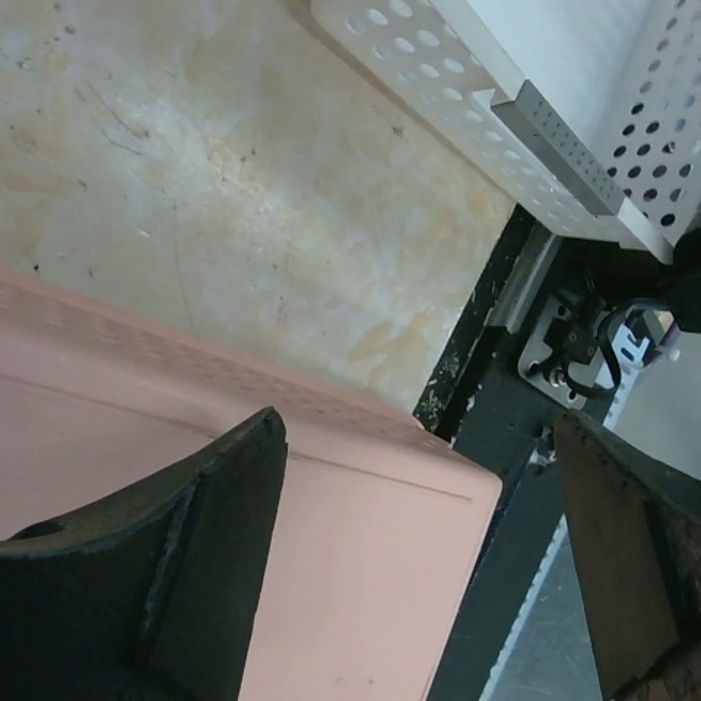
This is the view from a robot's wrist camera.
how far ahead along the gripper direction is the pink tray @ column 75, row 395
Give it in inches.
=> approximately 0.3 in
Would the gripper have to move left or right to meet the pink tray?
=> left
